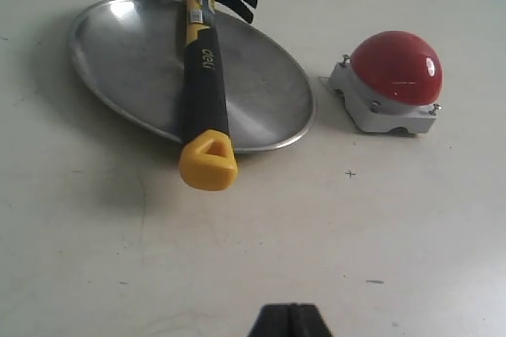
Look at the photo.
Input: Not the length, the width: how wide is the red button, in centimeters?
Output: It measures about 8.0 cm.
Input: What depth would a depth sensor at the camera report for the red button, in centimeters?
Output: Looks like 39.9 cm.
Input: how far away is the red button located at (393, 62) from the metal bowl located at (124, 41)
Answer in centimeters.
Output: It comes to 21.5 cm.
